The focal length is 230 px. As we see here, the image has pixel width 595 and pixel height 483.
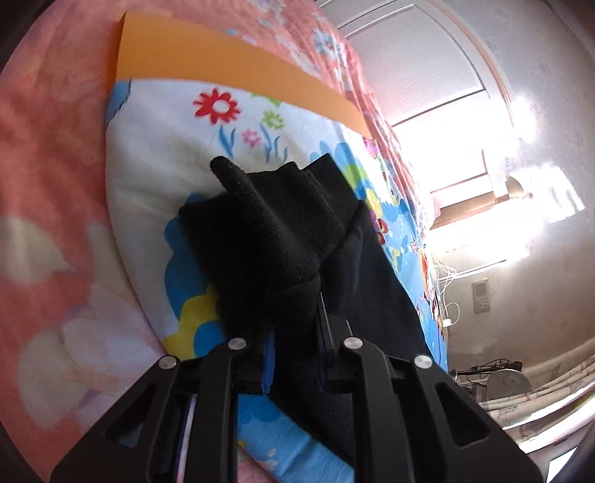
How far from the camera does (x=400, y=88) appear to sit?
0.75 meters

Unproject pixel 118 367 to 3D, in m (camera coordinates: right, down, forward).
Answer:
(-0.086, 0.060, 0.075)

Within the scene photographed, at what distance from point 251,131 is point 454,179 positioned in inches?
35.66

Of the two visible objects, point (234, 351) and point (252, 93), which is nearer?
point (234, 351)

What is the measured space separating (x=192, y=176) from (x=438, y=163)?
0.96 metres

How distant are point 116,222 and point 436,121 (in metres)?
1.04

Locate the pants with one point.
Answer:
(283, 238)

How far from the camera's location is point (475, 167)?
2.233 feet

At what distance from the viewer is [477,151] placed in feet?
2.15

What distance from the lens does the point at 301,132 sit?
23.9 cm

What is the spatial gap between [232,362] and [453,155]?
1011mm

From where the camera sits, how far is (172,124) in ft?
0.40

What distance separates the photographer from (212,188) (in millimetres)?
140

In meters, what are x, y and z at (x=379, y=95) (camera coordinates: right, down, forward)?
(0.365, -0.657, 0.808)

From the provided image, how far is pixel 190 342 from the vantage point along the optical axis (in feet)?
0.35

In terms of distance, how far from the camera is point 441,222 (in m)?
0.82

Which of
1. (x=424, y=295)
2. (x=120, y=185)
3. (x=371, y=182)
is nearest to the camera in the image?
(x=120, y=185)

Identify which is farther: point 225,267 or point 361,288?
point 361,288
